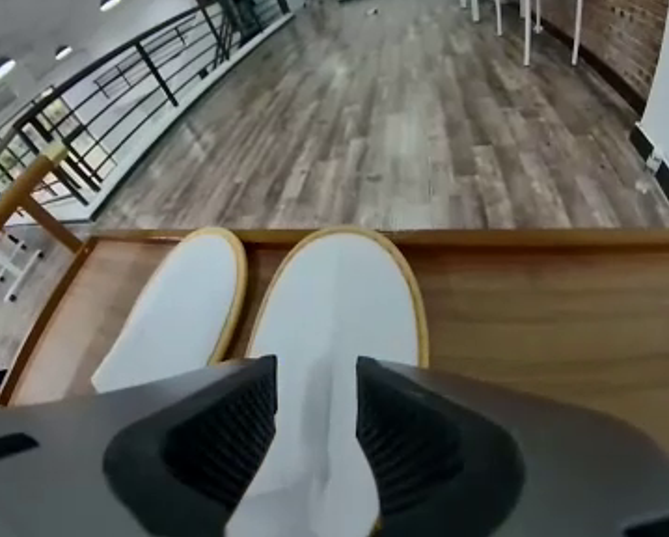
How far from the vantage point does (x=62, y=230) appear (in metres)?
0.28

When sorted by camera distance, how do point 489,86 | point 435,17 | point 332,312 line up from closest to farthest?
point 332,312
point 489,86
point 435,17

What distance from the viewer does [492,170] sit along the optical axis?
103.1 centimetres

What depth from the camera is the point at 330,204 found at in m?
1.18

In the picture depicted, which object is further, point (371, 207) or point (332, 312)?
point (371, 207)

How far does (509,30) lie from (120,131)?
3.91 metres

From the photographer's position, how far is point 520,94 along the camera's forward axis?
4.061 feet

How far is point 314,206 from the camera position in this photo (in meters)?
1.21

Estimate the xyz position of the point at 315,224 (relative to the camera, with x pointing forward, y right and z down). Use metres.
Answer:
(1.144, -0.076, -0.178)

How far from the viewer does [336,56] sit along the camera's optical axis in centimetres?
227.8

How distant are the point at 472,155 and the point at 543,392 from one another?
123.2 centimetres

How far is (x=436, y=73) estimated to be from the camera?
5.188 feet

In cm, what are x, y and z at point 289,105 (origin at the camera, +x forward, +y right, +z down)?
(190.1, -33.1, -123.7)

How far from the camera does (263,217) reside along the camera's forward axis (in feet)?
4.16

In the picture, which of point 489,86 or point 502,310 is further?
point 489,86

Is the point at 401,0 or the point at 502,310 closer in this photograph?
the point at 502,310

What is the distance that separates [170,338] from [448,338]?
16.3 cm

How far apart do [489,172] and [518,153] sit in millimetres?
187

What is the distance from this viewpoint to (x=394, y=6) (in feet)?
9.91

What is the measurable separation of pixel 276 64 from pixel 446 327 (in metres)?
3.55

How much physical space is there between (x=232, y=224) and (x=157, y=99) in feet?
8.28

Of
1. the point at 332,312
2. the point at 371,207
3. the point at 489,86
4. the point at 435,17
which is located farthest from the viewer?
the point at 435,17

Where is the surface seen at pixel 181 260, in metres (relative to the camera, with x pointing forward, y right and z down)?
(0.218, -0.128, -0.004)
